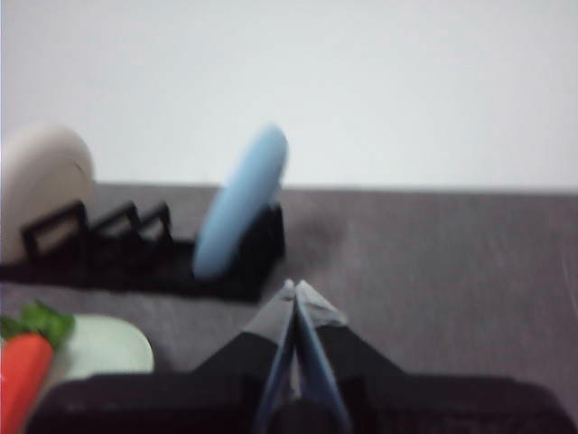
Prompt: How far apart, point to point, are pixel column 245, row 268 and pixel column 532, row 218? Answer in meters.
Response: Close to 0.445m.

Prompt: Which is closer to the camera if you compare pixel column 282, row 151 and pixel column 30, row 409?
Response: Pixel column 30, row 409, I think.

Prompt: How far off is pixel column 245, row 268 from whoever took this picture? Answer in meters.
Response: Approximately 0.441m.

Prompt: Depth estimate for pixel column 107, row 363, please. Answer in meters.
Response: Around 0.377m.

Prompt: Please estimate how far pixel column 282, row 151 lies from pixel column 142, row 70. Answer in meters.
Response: Around 0.505m.

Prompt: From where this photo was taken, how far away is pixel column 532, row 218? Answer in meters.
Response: 0.611m.

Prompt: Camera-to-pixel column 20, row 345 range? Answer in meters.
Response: Approximately 0.345m.

